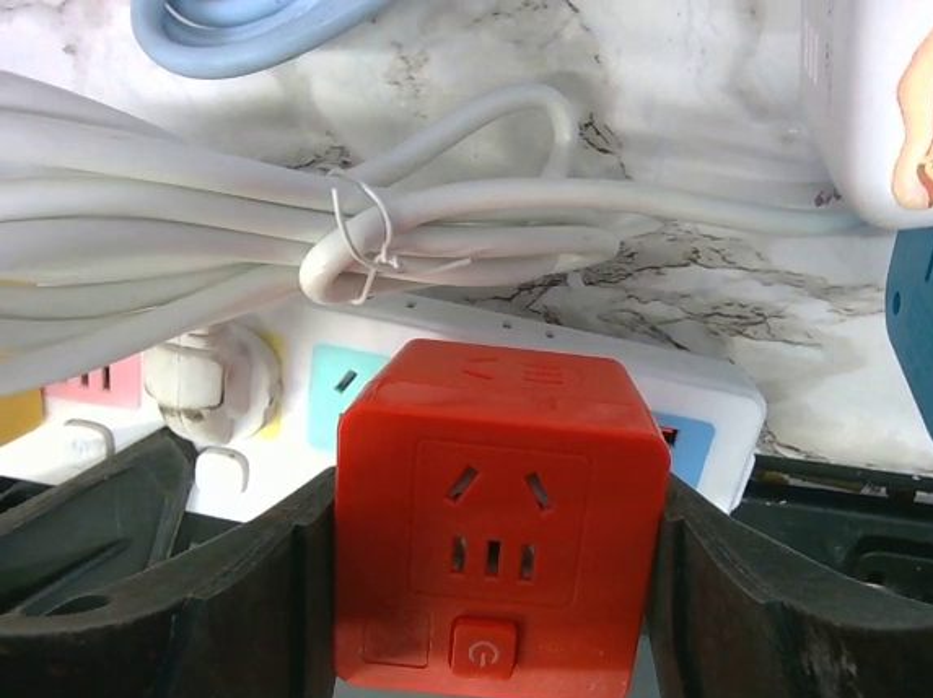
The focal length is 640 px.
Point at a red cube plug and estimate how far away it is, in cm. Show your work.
Position in the image: (505, 472)
Edge pixels: (336, 507), (656, 538)
Size in pixels = sqrt((656 - 336)^2 + (538 - 507)^2) = 321 px
Actual size: about 5.6 cm
Depth = focal length * actual size / size in pixels = 640 * 5.6 / 321 = 11.2 cm
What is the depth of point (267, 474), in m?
0.202
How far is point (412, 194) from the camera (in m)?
0.135
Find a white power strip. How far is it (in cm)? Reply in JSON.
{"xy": [710, 407], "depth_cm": 18.0}
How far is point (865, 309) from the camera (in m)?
0.204
